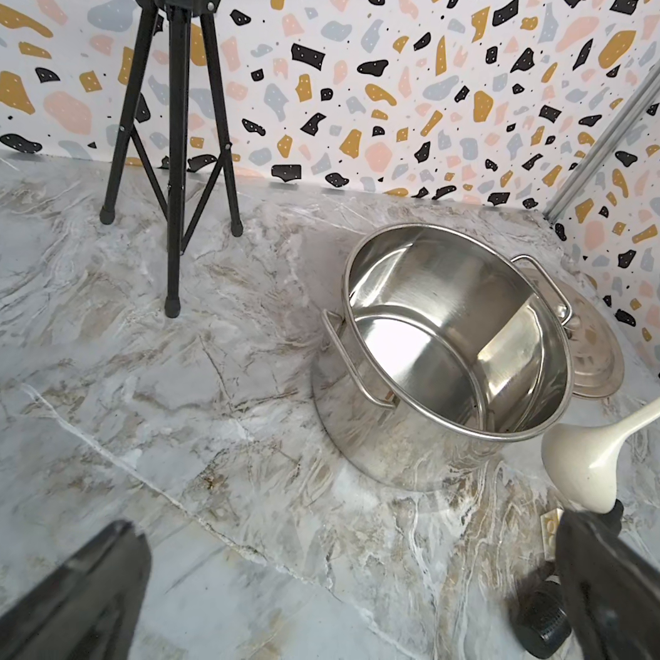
Query: Compute the lateral displacement of the cream-white ladle-like spoon from the center of the fingertips. No need to be exact.
Result: 23 cm to the right.
Query: How far does the arm still need to advance before the fingertips are even with the cream-white ladle-like spoon? No need to be exact.
Result: 26 cm.
